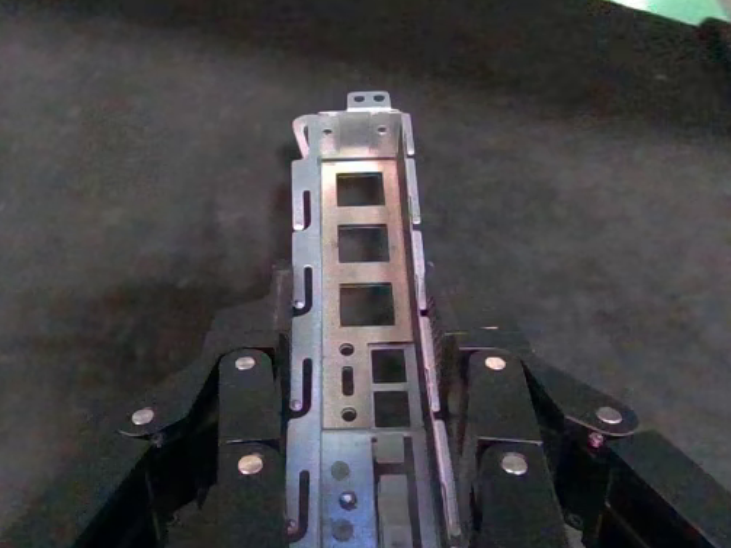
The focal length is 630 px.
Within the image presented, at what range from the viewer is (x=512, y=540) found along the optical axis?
84 mm

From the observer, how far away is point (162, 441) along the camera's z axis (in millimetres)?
101

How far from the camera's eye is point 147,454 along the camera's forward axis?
97mm

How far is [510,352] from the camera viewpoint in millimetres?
126

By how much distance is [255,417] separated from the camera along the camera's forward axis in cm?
10.4

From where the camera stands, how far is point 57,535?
80 mm

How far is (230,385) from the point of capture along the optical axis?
0.367 ft

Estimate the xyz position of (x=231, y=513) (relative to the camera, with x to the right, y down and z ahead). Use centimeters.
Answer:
(-1.9, 3.3, 8.6)

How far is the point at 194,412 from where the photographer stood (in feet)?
0.358

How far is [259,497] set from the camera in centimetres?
8.8

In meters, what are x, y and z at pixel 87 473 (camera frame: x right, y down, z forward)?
(-0.042, 0.030, 0.091)
